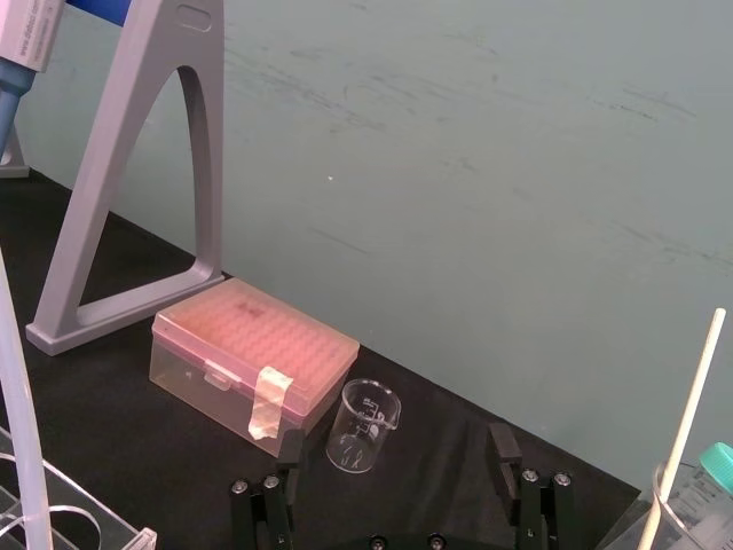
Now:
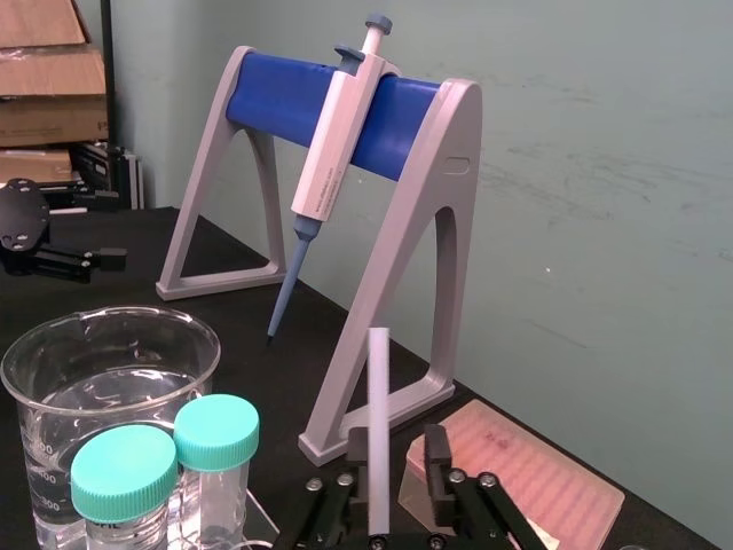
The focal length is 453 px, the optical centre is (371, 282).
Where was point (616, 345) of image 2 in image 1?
[387, 247]
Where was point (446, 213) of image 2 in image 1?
[190, 77]
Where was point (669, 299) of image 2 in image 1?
[427, 203]
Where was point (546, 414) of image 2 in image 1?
[331, 315]
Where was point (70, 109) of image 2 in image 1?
out of view
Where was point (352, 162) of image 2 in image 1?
[69, 2]
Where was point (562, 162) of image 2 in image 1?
[341, 69]
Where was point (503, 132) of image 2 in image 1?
[285, 32]
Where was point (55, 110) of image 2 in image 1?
out of view
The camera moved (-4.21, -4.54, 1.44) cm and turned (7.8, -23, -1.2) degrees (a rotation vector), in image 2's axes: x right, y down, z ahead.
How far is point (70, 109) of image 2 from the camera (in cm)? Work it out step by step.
In image 1: out of view, so can't triangulate
Depth ≈ 154.5 cm
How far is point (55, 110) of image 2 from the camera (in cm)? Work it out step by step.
In image 1: out of view, so can't triangulate
Depth ≈ 152.1 cm
